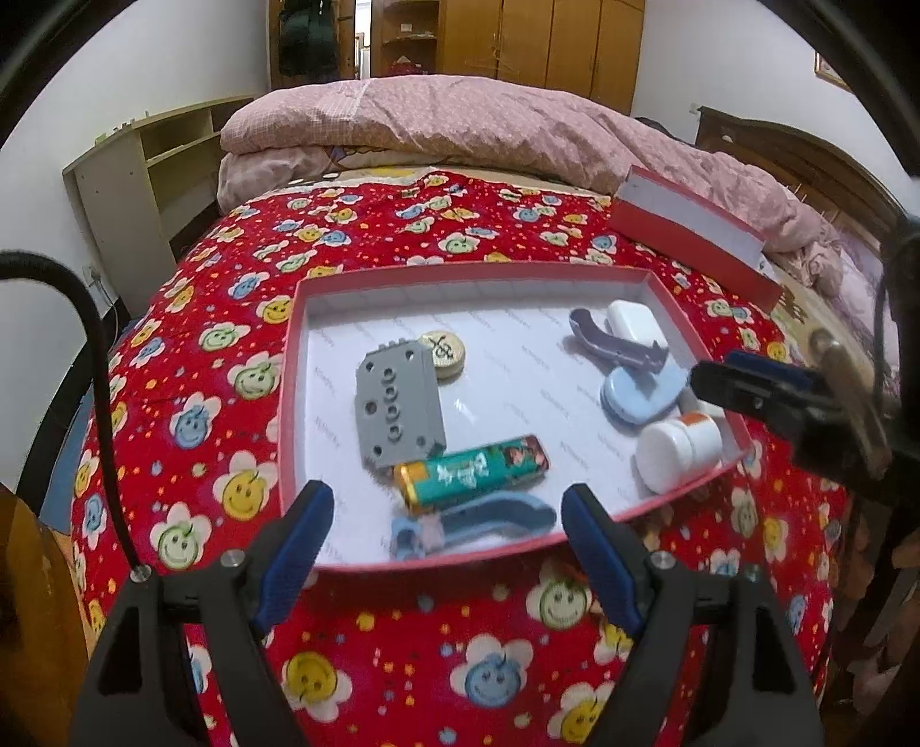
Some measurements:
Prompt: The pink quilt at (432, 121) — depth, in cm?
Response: 53.9 cm

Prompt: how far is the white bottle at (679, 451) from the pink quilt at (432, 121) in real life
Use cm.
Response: 69.9 cm

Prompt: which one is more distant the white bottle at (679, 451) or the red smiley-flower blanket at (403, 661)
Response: the white bottle

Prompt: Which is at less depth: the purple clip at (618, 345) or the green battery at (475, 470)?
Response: the green battery

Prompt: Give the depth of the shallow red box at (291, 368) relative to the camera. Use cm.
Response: 17.6 cm

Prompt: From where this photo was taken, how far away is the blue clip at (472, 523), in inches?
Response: 6.2 in

